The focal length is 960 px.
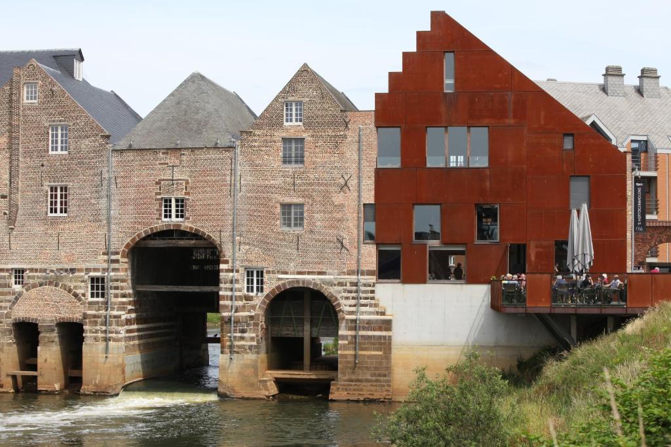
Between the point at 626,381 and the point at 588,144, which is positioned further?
the point at 588,144

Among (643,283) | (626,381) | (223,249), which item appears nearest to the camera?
(626,381)

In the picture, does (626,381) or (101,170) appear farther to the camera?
(101,170)

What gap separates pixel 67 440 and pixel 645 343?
1831 cm

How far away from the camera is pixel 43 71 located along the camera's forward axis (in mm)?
40531

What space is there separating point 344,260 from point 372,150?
447 centimetres

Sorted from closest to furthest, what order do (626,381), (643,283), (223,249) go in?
(626,381), (643,283), (223,249)

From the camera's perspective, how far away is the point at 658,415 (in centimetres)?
1409

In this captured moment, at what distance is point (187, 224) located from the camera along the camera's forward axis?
3881cm

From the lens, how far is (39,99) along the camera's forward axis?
133ft

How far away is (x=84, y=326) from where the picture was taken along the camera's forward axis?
3922cm

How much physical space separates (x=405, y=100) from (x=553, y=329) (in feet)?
34.0

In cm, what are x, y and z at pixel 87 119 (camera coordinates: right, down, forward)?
(-1036, -435, 4009)

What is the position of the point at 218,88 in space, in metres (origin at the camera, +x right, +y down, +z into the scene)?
(-5.38, -6.24, 44.12)

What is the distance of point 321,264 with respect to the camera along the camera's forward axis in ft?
124

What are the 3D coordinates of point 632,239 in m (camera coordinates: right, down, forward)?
(11.92, 0.66, 38.50)

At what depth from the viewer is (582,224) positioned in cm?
3288

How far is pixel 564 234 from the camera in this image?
3644 cm

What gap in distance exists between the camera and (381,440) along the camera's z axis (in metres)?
29.0

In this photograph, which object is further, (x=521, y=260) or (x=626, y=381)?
(x=521, y=260)

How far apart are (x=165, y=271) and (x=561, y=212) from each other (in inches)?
715

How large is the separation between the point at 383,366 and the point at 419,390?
13642 millimetres

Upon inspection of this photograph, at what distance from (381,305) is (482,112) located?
8442 millimetres
